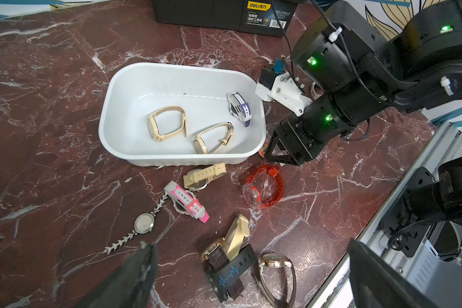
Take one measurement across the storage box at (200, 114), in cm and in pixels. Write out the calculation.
Physical size: about 25.6 cm
Edges: (101, 114), (265, 114)
Apparent size = 265 - 101 = 164 px
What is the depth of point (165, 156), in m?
0.284
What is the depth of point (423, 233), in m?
0.384
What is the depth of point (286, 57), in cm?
52.7
